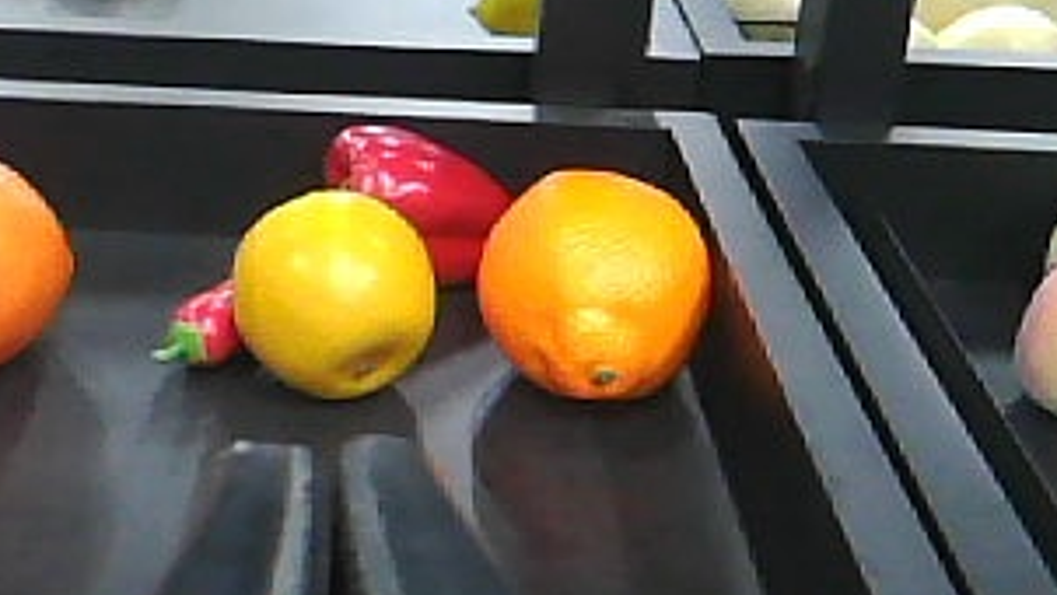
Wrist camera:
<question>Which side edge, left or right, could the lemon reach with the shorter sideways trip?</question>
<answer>Left.</answer>
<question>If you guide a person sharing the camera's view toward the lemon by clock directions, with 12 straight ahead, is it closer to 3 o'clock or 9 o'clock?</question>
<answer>9 o'clock.</answer>
